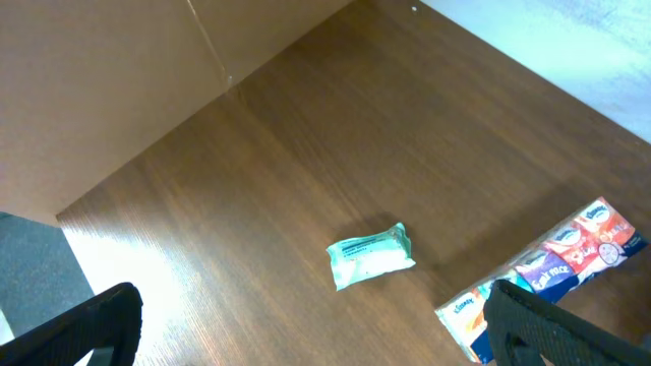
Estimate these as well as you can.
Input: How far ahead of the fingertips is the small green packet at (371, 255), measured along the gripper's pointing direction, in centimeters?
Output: 29.0 cm
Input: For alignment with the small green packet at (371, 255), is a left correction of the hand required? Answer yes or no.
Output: No
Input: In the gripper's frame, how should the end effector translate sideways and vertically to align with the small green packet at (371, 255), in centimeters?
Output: Right 6.2 cm and down 21.3 cm
